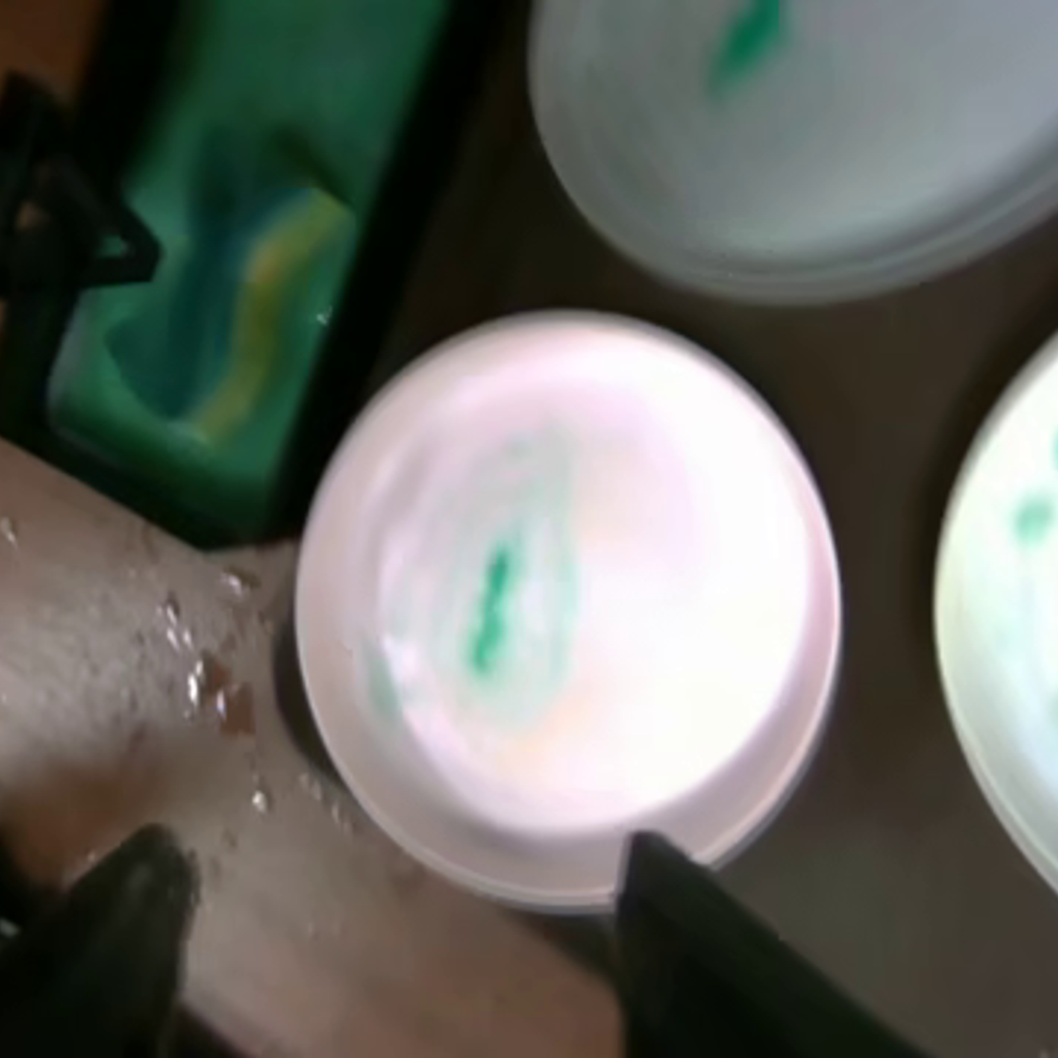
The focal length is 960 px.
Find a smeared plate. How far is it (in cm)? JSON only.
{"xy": [565, 601], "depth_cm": 32.3}
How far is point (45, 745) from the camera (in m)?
0.459
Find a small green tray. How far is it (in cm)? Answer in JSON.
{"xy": [339, 89], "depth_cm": 39.6}
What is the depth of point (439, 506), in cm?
35.1
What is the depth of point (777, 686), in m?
0.285
